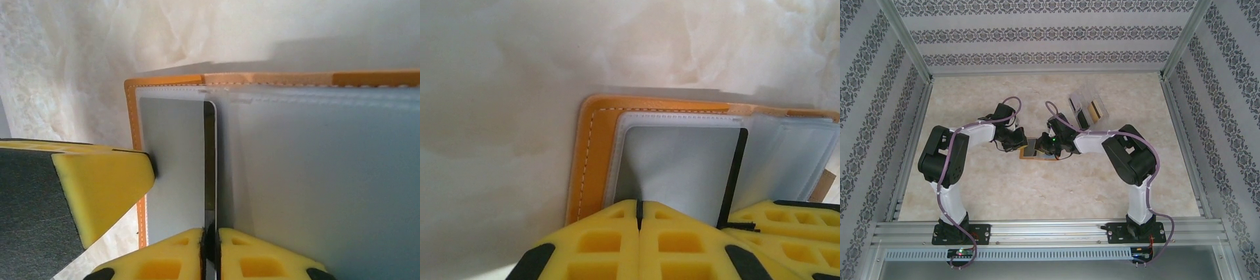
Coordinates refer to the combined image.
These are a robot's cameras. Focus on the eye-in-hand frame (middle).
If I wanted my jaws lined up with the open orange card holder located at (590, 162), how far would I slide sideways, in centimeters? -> 1.5 cm to the left
